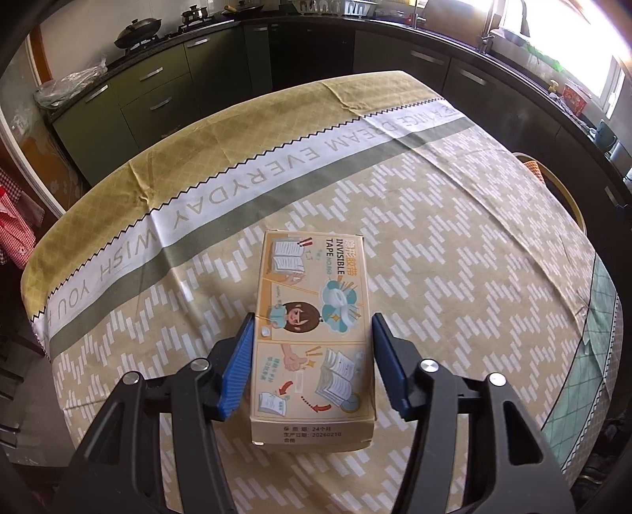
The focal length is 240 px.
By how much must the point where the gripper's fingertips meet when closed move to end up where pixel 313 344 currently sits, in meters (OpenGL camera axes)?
(0.000, -0.004, 0.026)

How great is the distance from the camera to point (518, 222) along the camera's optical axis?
0.584 ft

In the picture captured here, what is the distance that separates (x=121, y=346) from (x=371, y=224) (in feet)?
0.664

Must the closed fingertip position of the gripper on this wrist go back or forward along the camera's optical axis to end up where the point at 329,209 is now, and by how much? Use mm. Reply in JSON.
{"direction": "forward", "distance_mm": 47}

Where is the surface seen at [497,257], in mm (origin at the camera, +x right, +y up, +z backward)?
(152, 2, -159)

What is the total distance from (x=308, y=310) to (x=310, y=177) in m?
0.124

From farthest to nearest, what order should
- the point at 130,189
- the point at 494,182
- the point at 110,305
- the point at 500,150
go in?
the point at 500,150, the point at 494,182, the point at 130,189, the point at 110,305

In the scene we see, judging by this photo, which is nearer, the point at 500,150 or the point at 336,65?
the point at 500,150

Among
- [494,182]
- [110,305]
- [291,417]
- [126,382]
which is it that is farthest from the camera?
[494,182]

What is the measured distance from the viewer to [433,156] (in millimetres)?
218

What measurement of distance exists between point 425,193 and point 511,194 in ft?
0.417

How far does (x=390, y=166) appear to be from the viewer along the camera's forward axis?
20.5 cm

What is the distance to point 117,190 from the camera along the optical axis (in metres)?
0.174

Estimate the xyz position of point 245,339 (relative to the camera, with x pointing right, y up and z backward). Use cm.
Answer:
(-2.9, -3.5, -9.8)

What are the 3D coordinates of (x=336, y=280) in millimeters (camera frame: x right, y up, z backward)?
(12, -11, -122)

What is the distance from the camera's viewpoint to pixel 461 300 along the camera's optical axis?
142mm

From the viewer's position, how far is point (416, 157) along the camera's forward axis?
215mm

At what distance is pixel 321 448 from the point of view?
0.083 m

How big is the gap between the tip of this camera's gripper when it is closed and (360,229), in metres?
0.076

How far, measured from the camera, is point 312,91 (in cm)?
24.4

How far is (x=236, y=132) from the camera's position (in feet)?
0.710

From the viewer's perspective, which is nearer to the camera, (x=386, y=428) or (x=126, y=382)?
(x=126, y=382)

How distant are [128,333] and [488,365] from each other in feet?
0.806

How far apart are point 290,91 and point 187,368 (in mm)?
290

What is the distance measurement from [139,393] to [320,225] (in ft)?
0.483

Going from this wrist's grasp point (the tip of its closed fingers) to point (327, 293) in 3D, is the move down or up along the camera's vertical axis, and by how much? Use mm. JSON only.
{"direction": "up", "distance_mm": 18}

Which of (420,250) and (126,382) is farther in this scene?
(420,250)
